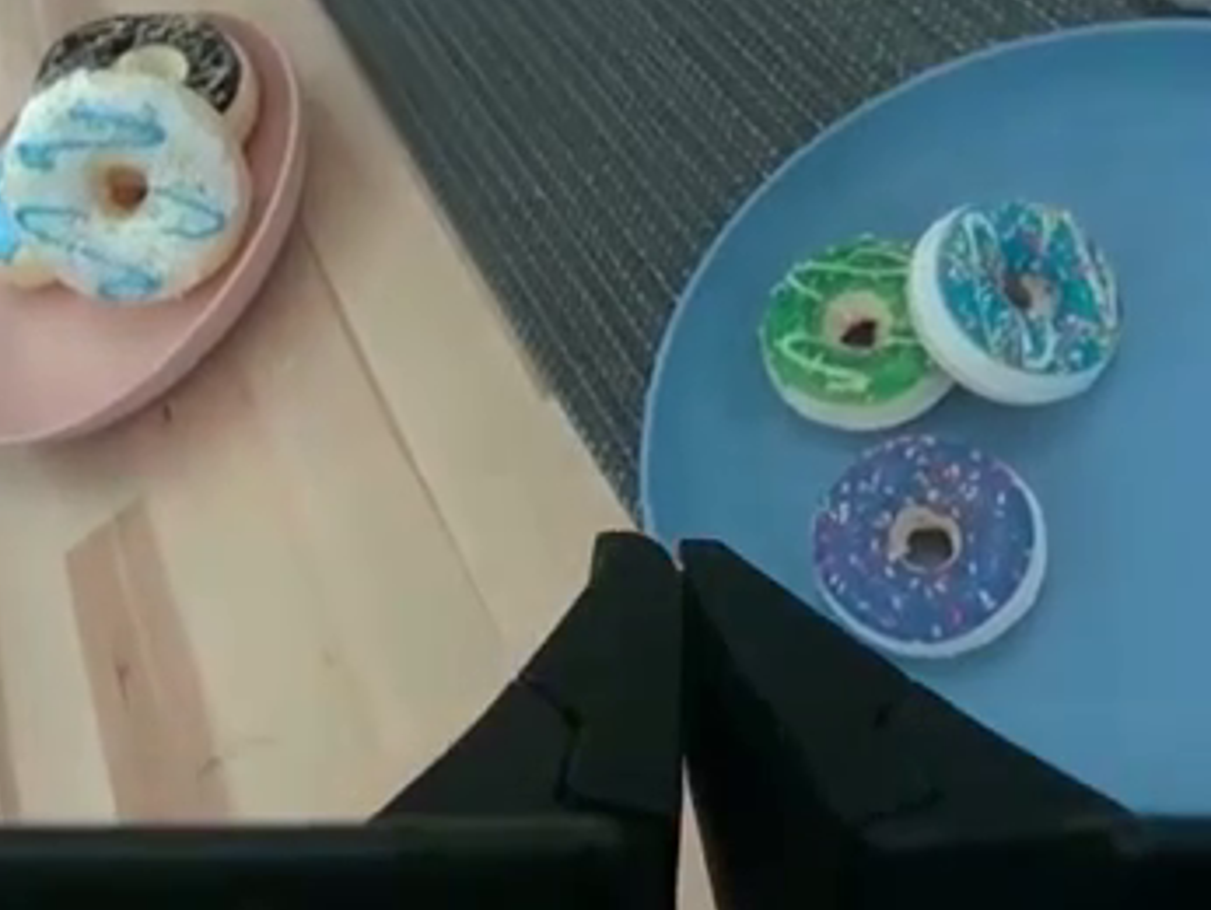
For the purple donut at pixel x=929, y=516 versus the green donut at pixel x=859, y=379 in the camera frame, the vertical direction is down.
For the purple donut at pixel x=929, y=516 versus the white-and-blue donut at pixel x=1016, y=288 in the camera frame, the vertical direction is down.
